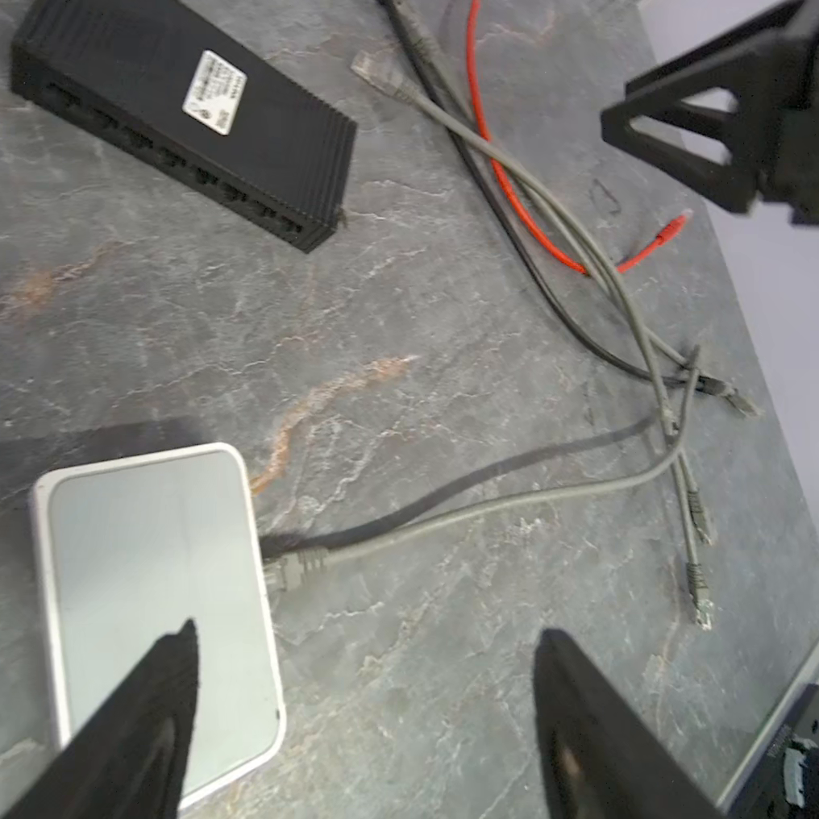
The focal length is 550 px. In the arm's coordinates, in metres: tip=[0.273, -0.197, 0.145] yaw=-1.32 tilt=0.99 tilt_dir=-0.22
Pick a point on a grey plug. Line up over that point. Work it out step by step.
Grey plug: at (293, 567)
Spot straight below the gripper: (141, 627)
Offset right in the picture ≈ 0.052 m
Offset up in the picture ≈ 0.019 m
Picture right, in the arm's axes = (cos(yaw), sin(yaw)) = (cos(-1.32), sin(-1.32)) = (0.248, -0.969)
Picture up, in the arm's axes = (-sin(yaw), cos(yaw)) = (0.969, 0.248)
Move = offset right × picture right + offset up × picture up = 0.052 × (0.248, -0.969) + 0.019 × (0.969, 0.248) = (0.031, -0.046) m
Target = tip + move = (0.273, -0.197) + (0.031, -0.046) = (0.304, -0.243) m
Distance to move = √(0.031² + (-0.046)²) = 0.055 m
Already lined up (within 0.02 m)? 0.055 ≥ 0.02, so no
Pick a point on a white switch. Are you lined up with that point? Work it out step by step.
White switch: at (150, 591)
Spot straight below the gripper: (141, 627)
Offset right in the picture ≈ -0.004 m
Offset up in the picture ≈ 0.011 m
Picture right, in the arm's axes = (cos(yaw), sin(yaw)) = (cos(-1.32), sin(-1.32)) = (0.248, -0.969)
Picture up, in the arm's axes = (-sin(yaw), cos(yaw)) = (0.969, 0.248)
Move = offset right × picture right + offset up × picture up = -0.004 × (0.248, -0.969) + 0.011 × (0.969, 0.248) = (0.010, 0.007) m
Target = tip + move = (0.273, -0.197) + (0.010, 0.007) = (0.283, -0.190) m
Distance to move = √(0.010² + 0.007²) = 0.012 m
Lined up (within 0.02 m)? 0.012 < 0.02, so yes
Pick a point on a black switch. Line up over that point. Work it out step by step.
Black switch: at (115, 47)
Spot straight below the gripper: (141, 627)
Offset right in the picture ≈ -0.046 m
Offset up in the picture ≈ 0.200 m
Picture right, in the arm's axes = (cos(yaw), sin(yaw)) = (cos(-1.32), sin(-1.32)) = (0.248, -0.969)
Picture up, in the arm's axes = (-sin(yaw), cos(yaw)) = (0.969, 0.248)
Move = offset right × picture right + offset up × picture up = -0.046 × (0.248, -0.969) + 0.200 × (0.969, 0.248) = (0.182, 0.094) m
Target = tip + move = (0.273, -0.197) + (0.182, 0.094) = (0.455, -0.103) m
Distance to move = √(0.182² + 0.094²) = 0.205 m
Already lined up (within 0.02 m)? 0.205 ≥ 0.02, so no
